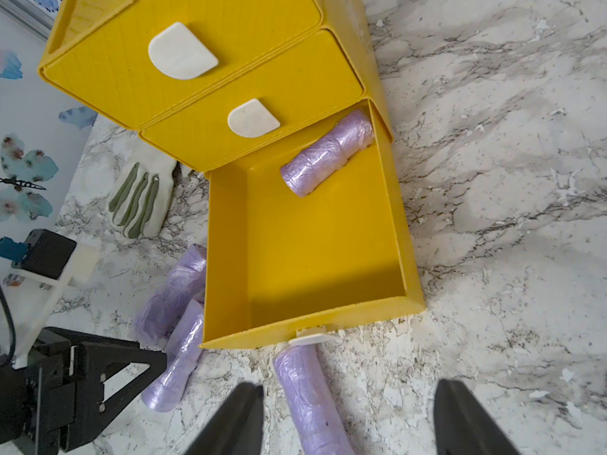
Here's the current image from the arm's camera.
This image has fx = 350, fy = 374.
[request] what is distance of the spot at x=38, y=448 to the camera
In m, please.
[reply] About 0.258 metres.
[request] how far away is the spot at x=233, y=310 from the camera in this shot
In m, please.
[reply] About 0.354 metres.
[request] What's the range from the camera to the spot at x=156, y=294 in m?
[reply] About 0.414 metres.
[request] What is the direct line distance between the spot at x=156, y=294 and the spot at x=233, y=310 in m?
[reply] About 0.111 metres.
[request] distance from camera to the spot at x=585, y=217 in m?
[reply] About 0.243 metres.
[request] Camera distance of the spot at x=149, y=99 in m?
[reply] About 0.275 metres.
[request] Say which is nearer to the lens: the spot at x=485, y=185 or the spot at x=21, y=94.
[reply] The spot at x=485, y=185.
